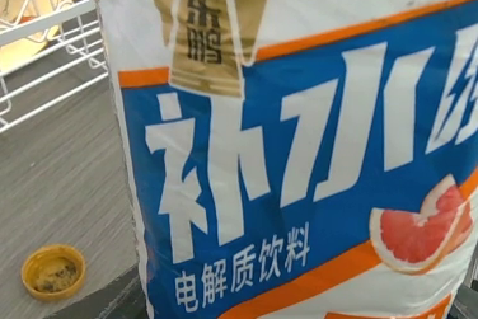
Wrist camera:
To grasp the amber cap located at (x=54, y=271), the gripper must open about 4.1 centimeters.
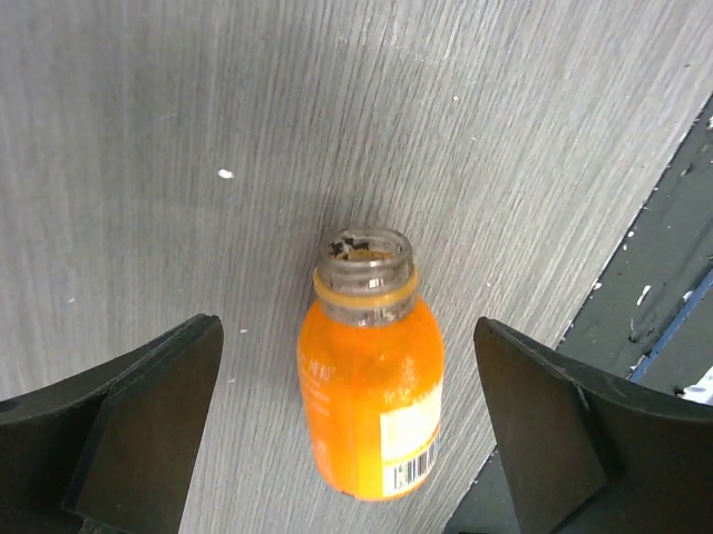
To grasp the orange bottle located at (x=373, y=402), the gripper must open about 5.6 centimeters.
